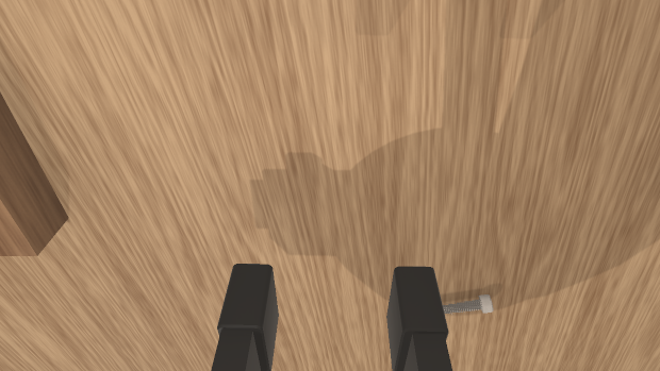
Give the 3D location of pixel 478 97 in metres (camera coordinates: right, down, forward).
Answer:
(0.056, -0.033, 0.152)

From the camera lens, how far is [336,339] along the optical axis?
24.9cm

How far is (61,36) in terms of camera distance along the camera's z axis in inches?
5.63

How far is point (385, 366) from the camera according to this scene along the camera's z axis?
265 millimetres

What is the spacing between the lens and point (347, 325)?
0.24 m

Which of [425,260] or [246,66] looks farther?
[425,260]

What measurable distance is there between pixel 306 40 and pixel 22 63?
0.10 meters

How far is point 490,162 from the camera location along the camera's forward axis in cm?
16.9

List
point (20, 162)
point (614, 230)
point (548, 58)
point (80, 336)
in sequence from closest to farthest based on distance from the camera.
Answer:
point (548, 58) → point (20, 162) → point (614, 230) → point (80, 336)

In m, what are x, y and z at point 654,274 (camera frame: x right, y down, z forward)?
(0.165, 0.045, 0.207)

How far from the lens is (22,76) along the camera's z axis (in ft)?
0.50

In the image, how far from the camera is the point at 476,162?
170 mm

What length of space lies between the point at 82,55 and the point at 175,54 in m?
0.03

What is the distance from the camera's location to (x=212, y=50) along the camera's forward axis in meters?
0.14

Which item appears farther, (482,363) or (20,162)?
(482,363)

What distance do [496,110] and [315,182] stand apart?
78 mm
